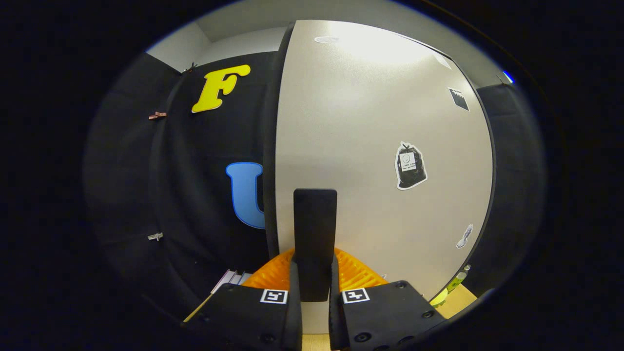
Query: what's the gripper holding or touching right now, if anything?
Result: looks like a dark upright handle
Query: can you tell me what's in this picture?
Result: a gripper with orange fingers is up close to a beige panel with a few stickers on it, and a yellow letter f and a blue letter u hang on black fabric to the left.
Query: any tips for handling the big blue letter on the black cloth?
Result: grip it gently by one of its edges and ease it off slowly so the cloth doesn't get pulled along.
Query: Give me the depth of the dark upright handle at column 315, row 239. Report lengths in meters.
Result: 0.11m.
